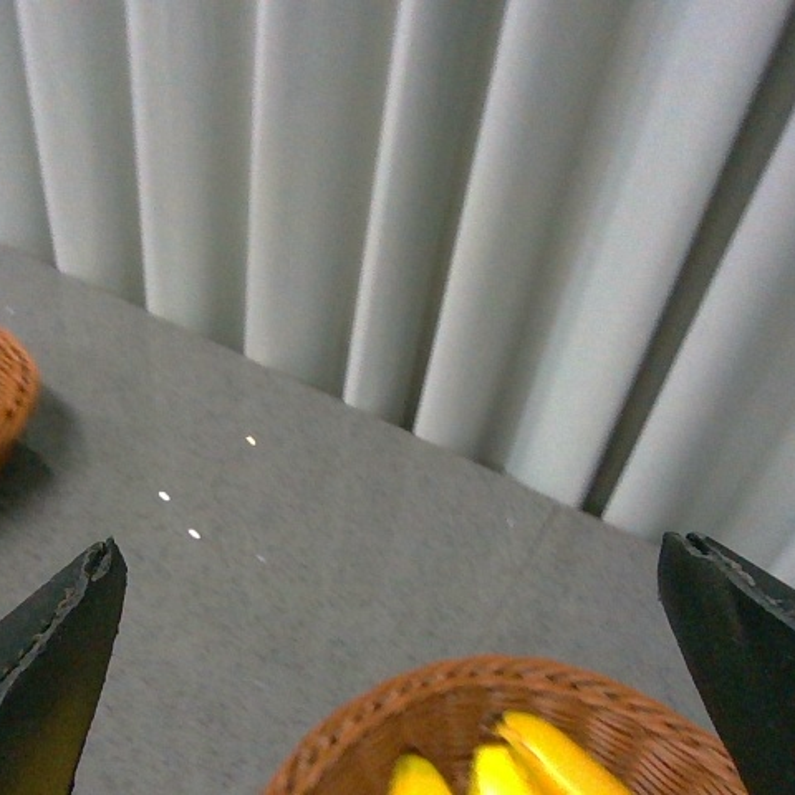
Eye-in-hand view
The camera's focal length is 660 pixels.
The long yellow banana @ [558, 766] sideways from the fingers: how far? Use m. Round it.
right by 0.10m
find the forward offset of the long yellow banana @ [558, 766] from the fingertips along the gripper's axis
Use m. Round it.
0.11m
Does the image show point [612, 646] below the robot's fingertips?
yes
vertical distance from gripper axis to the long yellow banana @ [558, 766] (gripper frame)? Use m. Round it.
down by 0.23m
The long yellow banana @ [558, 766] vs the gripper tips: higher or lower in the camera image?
lower
